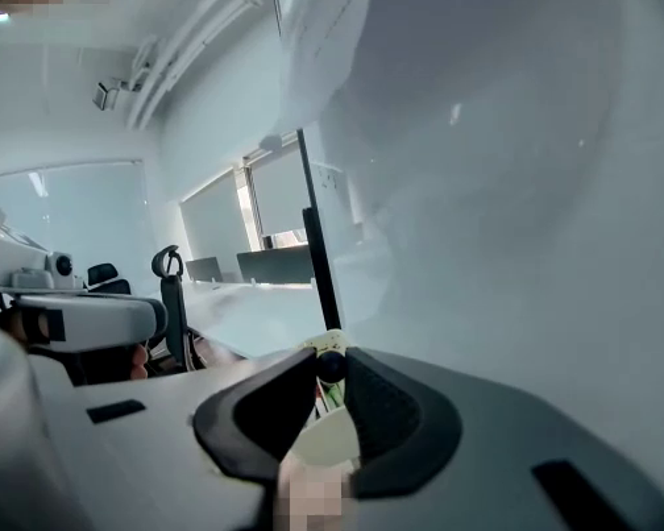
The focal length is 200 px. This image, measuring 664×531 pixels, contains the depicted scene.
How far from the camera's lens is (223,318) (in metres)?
0.934

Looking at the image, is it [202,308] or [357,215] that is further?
[202,308]

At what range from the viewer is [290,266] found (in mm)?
1221

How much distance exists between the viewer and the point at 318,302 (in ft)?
3.115

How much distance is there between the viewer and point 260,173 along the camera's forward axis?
4.638 feet

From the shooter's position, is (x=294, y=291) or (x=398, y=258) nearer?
(x=398, y=258)

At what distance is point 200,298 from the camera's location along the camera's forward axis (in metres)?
1.332

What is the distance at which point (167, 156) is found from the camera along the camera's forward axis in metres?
1.741

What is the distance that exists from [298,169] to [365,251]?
1.316 metres

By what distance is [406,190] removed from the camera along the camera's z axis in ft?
0.312

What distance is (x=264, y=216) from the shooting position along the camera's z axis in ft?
5.049

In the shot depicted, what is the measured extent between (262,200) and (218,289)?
0.812 m

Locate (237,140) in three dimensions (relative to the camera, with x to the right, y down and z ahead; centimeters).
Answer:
(-73.2, -96.3, 129.0)

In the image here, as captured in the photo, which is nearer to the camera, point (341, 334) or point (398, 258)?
point (398, 258)

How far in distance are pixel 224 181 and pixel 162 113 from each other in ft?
5.182

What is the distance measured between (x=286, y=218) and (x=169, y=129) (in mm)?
1961

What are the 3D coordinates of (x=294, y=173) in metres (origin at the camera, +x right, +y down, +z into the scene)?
(-0.261, -0.640, 1.287)

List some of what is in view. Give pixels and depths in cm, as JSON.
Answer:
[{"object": "tray", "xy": [327, 343], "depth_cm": 26.7}]
